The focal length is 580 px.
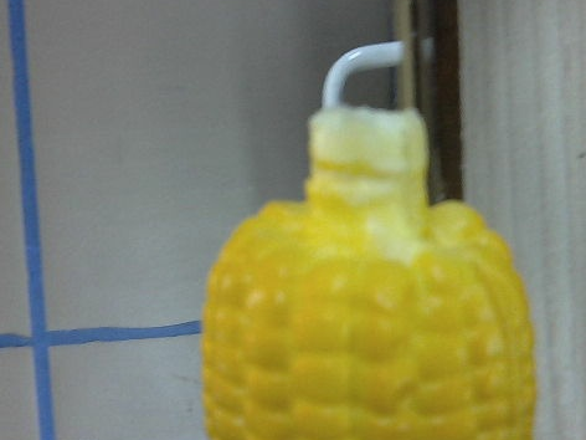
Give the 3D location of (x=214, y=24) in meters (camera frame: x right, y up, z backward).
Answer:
(-0.051, 0.126, -0.371)

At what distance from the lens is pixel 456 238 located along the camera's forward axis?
0.339 ft

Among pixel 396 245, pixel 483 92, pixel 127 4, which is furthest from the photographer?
pixel 127 4

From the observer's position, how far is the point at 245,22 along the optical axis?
37.1 centimetres

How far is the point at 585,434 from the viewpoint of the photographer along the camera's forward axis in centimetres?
27.1

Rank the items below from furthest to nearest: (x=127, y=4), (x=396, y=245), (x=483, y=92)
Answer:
(x=127, y=4), (x=483, y=92), (x=396, y=245)

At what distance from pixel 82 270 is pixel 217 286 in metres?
0.305

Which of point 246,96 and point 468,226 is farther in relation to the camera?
point 246,96

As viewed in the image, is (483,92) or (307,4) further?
(307,4)

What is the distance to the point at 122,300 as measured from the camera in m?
0.385

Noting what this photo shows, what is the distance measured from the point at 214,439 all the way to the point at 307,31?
31.3 cm

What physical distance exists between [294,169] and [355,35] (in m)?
0.096

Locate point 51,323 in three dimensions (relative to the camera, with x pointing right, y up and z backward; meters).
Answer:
(-0.160, -0.069, -0.385)

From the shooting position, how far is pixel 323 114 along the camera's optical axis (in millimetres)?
104

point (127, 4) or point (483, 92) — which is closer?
point (483, 92)

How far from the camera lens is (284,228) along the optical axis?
10.6cm

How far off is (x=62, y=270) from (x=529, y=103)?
299 millimetres

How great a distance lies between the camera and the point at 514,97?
0.256 metres

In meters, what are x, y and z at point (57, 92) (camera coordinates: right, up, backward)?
(-0.152, 0.082, -0.372)

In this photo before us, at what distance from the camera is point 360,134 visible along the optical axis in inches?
3.96

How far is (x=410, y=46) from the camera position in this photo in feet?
0.708

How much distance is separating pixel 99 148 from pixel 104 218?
0.149 ft

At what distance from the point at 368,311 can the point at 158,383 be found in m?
0.329
